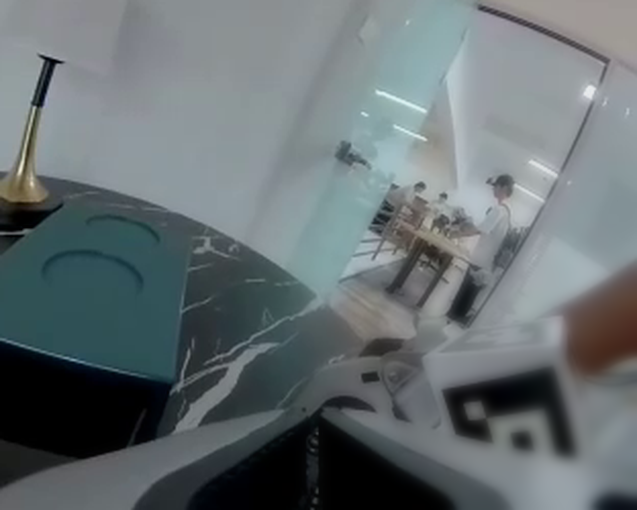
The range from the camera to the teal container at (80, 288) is 19.6cm.
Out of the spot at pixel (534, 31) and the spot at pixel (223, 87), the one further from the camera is the spot at pixel (534, 31).
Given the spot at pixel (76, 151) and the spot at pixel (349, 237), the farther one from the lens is the spot at pixel (349, 237).
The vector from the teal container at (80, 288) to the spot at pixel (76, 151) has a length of 46.1cm.
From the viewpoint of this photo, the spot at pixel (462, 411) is 12.3cm away.
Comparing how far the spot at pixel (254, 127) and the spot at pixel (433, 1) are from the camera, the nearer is the spot at pixel (254, 127).
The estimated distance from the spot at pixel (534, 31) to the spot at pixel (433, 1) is 90.9cm.
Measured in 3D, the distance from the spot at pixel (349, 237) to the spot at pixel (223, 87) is 106.7cm.
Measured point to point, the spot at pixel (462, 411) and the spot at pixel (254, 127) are 85.5cm apart.
